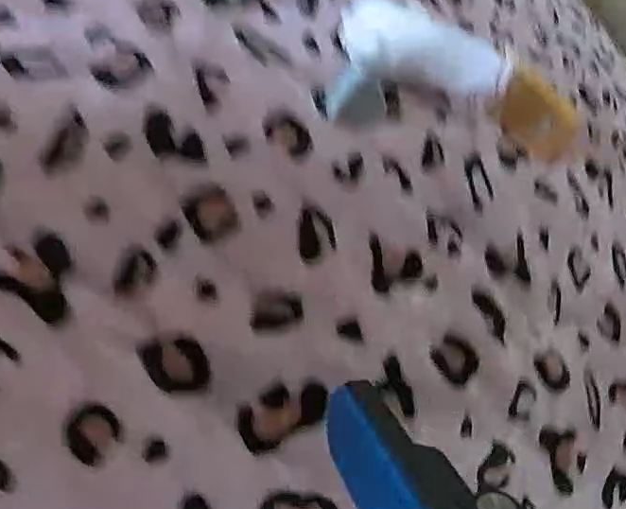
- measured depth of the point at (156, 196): 29 centimetres
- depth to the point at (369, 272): 33 centimetres
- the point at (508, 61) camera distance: 38 centimetres
